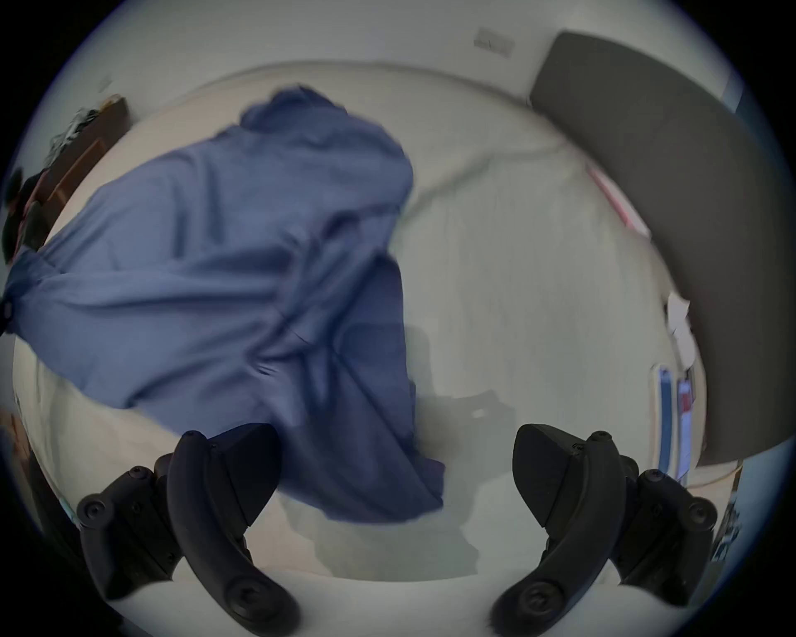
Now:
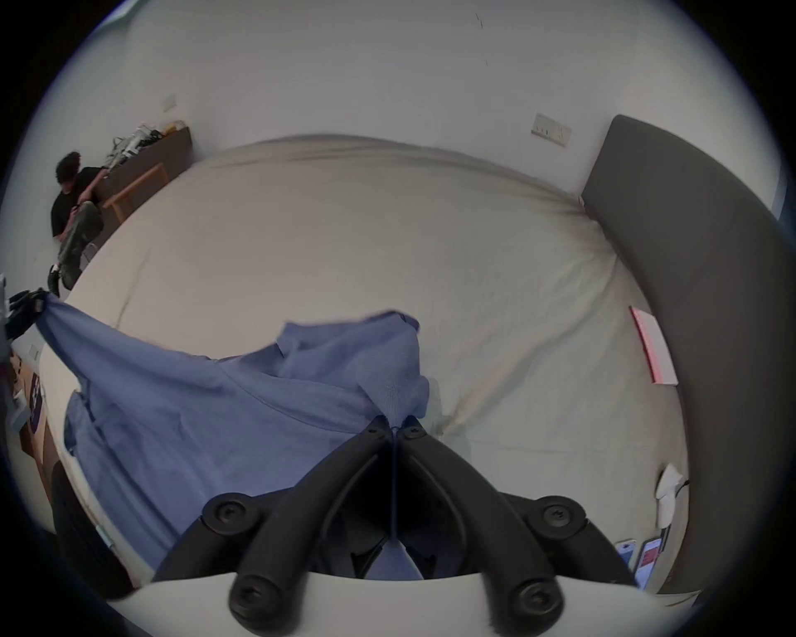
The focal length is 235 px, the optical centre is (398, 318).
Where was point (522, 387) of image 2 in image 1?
[487, 178]
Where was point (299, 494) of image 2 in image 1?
on the gripper
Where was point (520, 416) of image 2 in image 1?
[494, 198]
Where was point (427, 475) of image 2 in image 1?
on the gripper
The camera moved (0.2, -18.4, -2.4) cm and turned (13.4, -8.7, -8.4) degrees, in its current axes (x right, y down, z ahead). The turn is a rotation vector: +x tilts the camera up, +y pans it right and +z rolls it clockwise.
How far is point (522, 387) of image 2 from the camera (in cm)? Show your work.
Same point in image 1: (487, 178)
Lens distortion: too large to triangulate
Estimated depth ≈ 27.6 cm
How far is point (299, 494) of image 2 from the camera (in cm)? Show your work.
Same point in image 1: it moves with the camera, so can't triangulate
Estimated depth ≈ 5.2 cm
